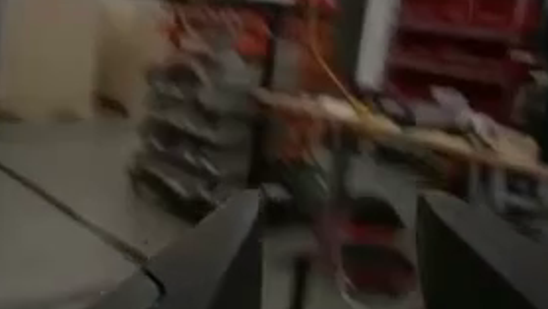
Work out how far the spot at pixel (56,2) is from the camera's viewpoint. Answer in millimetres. Maybe 4990 mm.
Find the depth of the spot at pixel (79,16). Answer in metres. That's 5.145 m.
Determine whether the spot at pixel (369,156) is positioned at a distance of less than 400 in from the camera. Yes.
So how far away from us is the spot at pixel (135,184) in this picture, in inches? Roughly 155.3 in.
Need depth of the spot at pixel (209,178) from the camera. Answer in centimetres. It's about 354.8 cm away.
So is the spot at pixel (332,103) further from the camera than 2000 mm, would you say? Yes.
